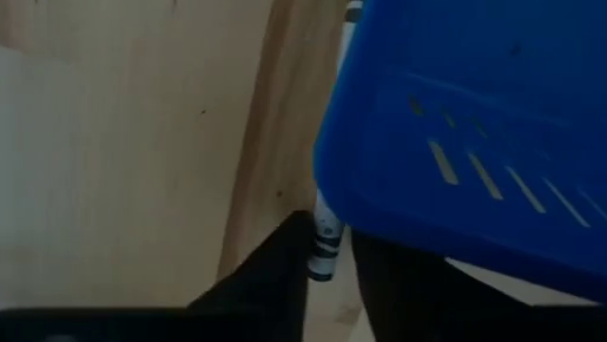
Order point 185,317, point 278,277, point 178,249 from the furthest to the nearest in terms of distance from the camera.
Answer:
point 178,249, point 278,277, point 185,317

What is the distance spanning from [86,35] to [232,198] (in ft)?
0.186

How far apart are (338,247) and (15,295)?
0.103 m

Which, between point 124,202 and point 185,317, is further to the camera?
point 124,202

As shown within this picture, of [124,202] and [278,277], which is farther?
[124,202]

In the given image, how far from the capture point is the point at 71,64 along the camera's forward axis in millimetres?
98

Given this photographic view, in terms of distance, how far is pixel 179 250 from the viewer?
11.4 cm

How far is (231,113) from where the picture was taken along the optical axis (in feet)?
0.331

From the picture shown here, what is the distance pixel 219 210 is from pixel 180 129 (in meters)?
0.025

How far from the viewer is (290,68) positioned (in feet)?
0.318

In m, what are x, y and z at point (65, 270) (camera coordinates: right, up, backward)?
(-0.073, -0.031, -0.117)

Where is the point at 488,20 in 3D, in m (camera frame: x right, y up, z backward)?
(0.042, 0.034, -0.086)

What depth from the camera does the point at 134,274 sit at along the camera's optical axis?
11.7 cm

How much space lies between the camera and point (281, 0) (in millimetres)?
92

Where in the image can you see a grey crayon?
(328, 227)

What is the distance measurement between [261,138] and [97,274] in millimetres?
67

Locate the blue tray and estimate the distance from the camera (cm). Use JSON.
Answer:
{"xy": [510, 98], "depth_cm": 9.2}

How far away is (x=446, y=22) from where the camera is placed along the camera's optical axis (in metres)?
0.086

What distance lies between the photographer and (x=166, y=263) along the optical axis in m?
0.115
